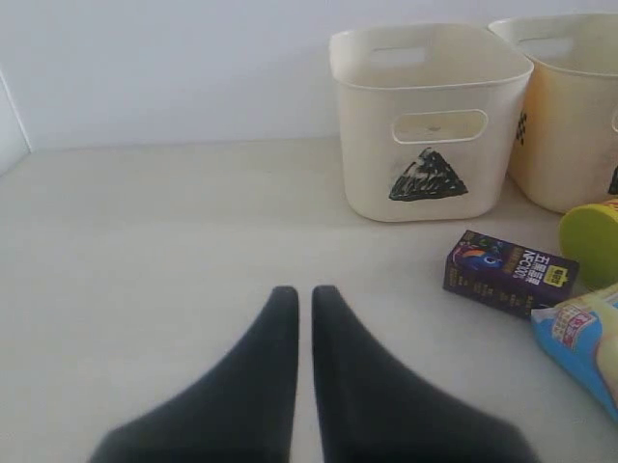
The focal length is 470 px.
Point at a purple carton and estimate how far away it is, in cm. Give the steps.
Pixel: (510, 273)
Edge pixels: (499, 309), (518, 245)
Apparent span = sqrt((518 - 499)**2 + (309 - 245)**2) = 67 px
True span ~ 5.5 cm
Distance = focal length * true span / apparent span = 470 * 5.5 / 67 = 38.6 cm
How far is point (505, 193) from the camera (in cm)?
52.3
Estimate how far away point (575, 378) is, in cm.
31.7
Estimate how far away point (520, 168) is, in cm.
51.0
